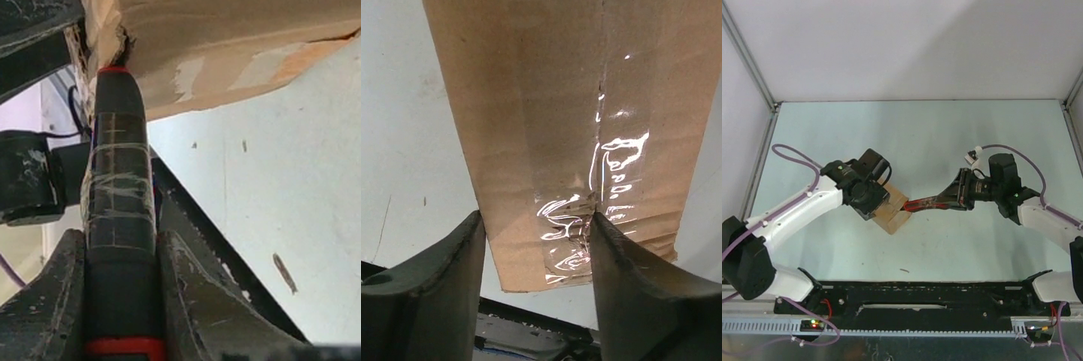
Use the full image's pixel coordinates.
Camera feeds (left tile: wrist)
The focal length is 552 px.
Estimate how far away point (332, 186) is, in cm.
29.0
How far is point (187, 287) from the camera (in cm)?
9.7
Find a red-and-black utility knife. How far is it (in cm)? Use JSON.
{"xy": [119, 184], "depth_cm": 12.8}
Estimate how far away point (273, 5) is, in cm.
21.4
